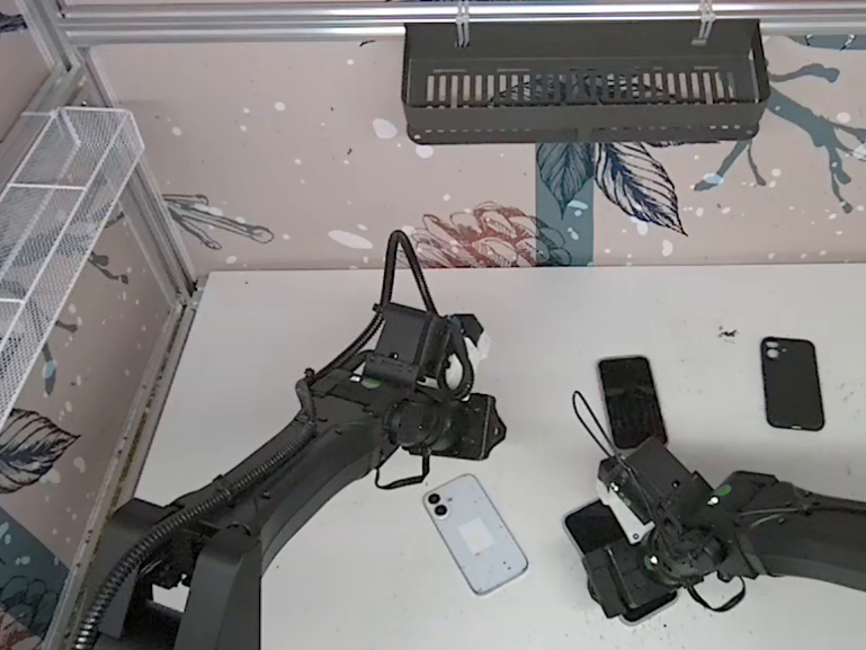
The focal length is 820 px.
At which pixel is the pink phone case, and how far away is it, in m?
(635, 417), 1.078 m
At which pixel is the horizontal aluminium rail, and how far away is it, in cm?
(592, 14), 96.2 cm
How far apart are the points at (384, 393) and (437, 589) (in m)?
0.36
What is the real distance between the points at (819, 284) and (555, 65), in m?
0.55
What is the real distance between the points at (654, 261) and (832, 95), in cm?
34.5
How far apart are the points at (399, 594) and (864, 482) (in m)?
0.57
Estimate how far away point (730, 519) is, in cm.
65.5
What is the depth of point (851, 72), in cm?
102.2
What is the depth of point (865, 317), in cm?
119.0
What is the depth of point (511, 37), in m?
0.95
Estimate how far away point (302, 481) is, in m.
0.56
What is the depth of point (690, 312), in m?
1.20
